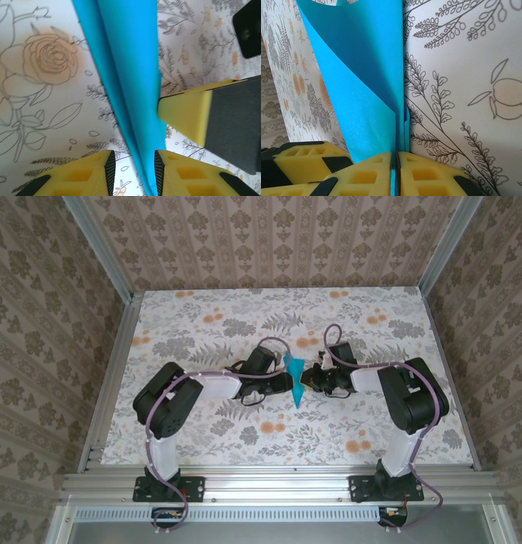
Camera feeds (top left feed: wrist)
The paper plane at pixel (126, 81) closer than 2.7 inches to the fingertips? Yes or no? yes
